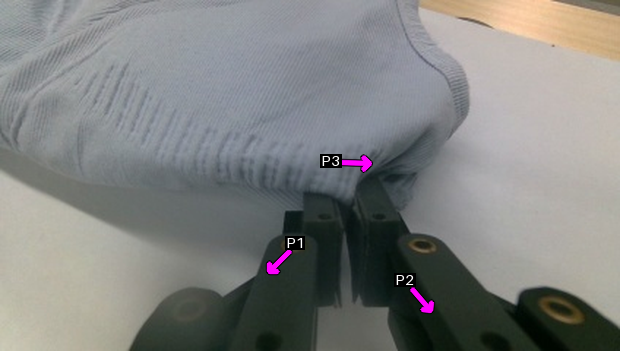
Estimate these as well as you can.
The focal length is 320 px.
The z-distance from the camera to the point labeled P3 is 3.5 inches.
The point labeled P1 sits 2.5 inches from the camera.
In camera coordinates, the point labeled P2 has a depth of 2.2 inches.
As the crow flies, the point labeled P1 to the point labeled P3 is 1.7 inches.
